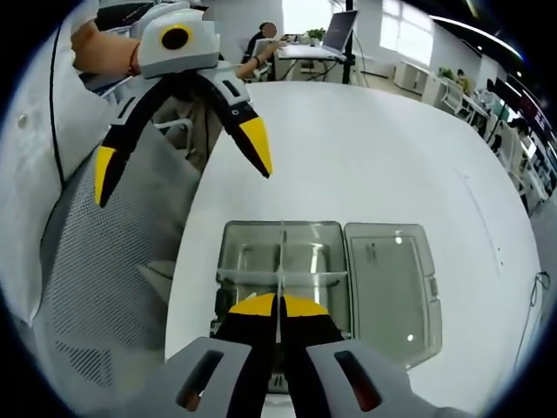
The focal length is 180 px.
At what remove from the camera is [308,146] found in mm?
318

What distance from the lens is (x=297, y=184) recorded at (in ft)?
0.88

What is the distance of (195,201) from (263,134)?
0.17 meters

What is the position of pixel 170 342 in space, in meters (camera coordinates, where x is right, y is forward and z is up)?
(-0.128, 0.147, -0.152)

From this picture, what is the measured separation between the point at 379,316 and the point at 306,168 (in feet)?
0.76

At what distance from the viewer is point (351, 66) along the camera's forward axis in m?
0.62

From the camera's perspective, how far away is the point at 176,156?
0.820 ft

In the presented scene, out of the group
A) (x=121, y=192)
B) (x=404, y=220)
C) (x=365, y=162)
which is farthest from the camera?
(x=365, y=162)

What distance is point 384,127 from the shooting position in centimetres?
36.4

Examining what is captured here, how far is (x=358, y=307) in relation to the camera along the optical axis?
0.14 metres

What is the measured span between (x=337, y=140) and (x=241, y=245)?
265 mm

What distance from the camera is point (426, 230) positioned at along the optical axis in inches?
8.28

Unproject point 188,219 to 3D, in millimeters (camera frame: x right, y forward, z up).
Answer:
(-131, 242, -9)

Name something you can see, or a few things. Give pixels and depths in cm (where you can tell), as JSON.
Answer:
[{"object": "box", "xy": [233, 261], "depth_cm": 19.2}, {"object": "thin clear divider", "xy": [280, 266]}]

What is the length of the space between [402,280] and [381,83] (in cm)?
454.7

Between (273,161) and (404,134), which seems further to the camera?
(404,134)

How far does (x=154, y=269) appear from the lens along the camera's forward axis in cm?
20.1

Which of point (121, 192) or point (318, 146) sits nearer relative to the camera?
point (121, 192)
